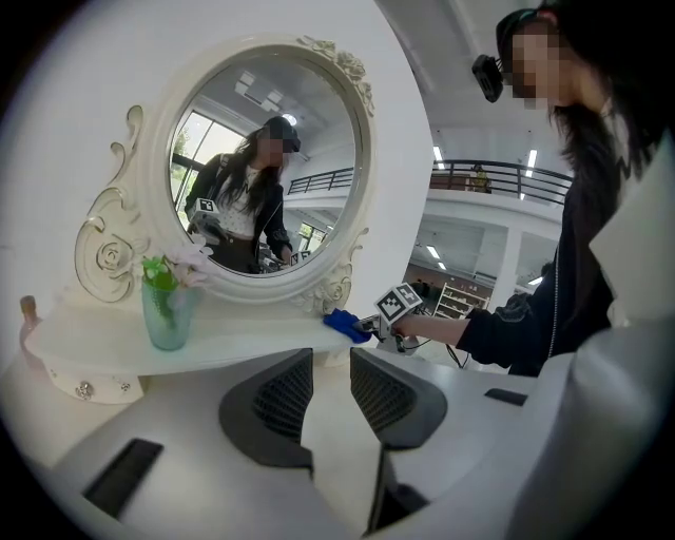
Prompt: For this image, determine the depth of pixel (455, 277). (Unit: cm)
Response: Pixel (455, 277) sits about 427.1 centimetres away.

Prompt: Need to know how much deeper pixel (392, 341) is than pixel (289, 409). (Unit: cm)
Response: Pixel (392, 341) is farther by 27.6 centimetres.

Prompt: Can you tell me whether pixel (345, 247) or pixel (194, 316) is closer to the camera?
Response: Pixel (194, 316) is closest.

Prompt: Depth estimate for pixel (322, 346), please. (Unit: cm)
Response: The camera is 33.6 centimetres from pixel (322, 346).

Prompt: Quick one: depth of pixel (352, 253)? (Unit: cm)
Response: I'd say 49.0 centimetres.

